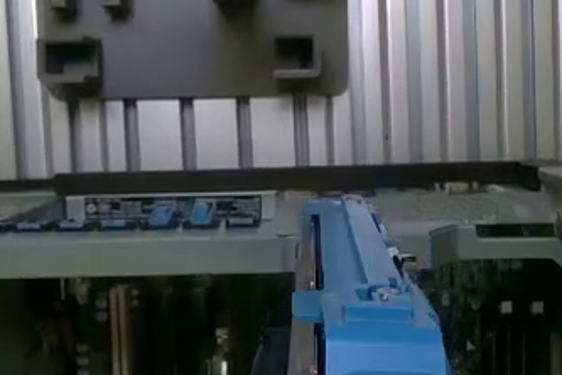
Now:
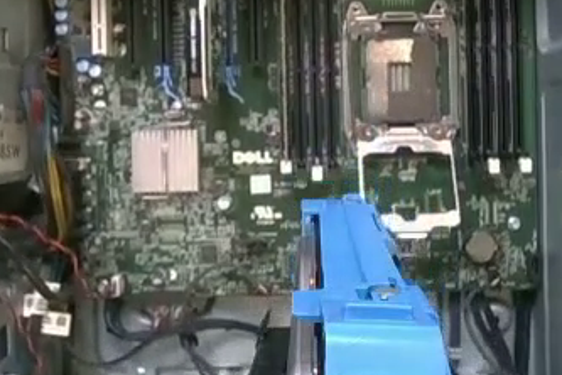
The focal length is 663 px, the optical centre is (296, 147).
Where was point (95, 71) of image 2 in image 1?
out of view
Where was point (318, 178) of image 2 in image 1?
out of view
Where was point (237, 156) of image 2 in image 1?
out of view
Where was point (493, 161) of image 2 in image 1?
out of view
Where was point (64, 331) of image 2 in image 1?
out of view
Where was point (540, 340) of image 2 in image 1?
out of view
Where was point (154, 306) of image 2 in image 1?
out of view
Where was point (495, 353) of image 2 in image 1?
out of view
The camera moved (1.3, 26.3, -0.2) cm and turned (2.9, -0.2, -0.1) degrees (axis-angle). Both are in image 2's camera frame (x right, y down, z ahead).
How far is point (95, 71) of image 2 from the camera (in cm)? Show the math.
Same point in image 1: out of view, so can't triangulate
Depth ~ 43.5 cm
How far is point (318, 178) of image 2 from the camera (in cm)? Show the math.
Same point in image 1: out of view, so can't triangulate
Depth ~ 43.6 cm
